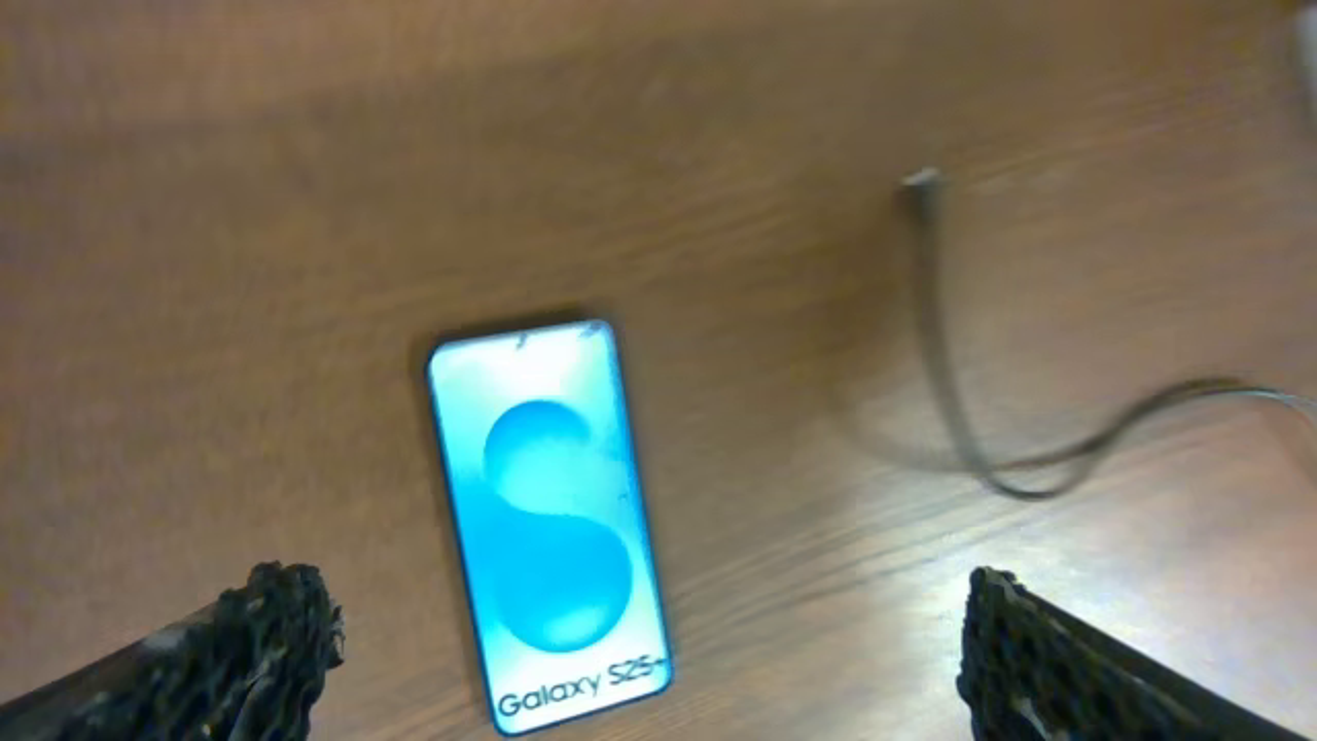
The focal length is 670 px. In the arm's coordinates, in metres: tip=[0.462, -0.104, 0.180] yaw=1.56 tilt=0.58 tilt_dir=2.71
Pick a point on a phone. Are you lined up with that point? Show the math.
Phone: pixel (538, 449)
Spot straight below the gripper: (541, 481)
Gap right in the picture ~ -0.002 m
Gap up in the picture ~ 0.013 m
Picture right, in the arm's axes = (cos(yaw), sin(yaw)) = (cos(1.56), sin(1.56)) = (0.011, 1.000)
Picture up, in the arm's axes = (-sin(yaw), cos(yaw)) = (-1.000, 0.011)
Move = gap right * picture right + gap up * picture up = -0.002 * (0.011, 1.000) + 0.013 * (-1.000, 0.011) = (-0.013, -0.002) m
Goal = tip + move = (0.462, -0.104) + (-0.013, -0.002) = (0.449, -0.106) m
Distance to move = sqrt((-0.013)**2 + (-0.002)**2) = 0.013 m
Lined up (within 0.02 m)? 0.013 < 0.02, so yes
